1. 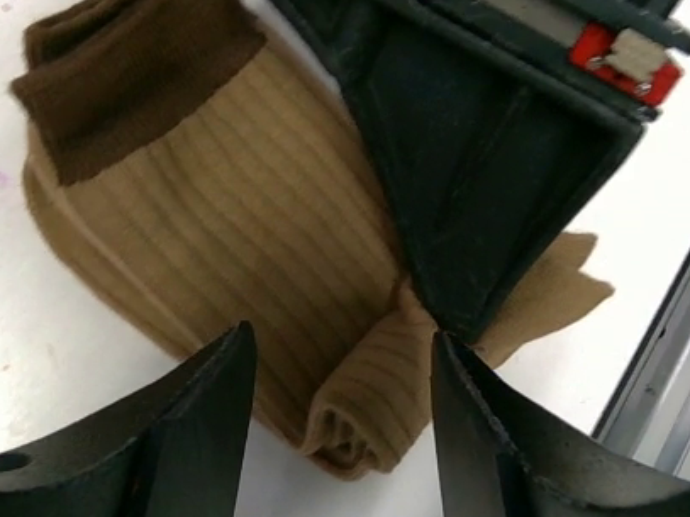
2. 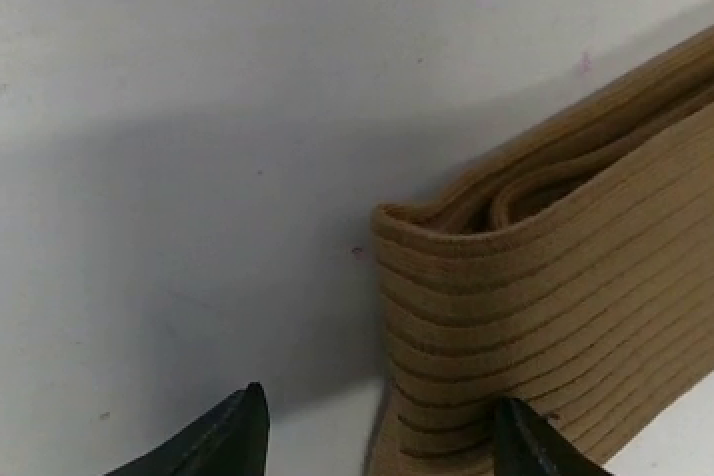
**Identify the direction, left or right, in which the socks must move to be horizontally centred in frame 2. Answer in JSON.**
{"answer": "left"}

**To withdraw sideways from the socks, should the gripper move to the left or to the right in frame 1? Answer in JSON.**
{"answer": "right"}

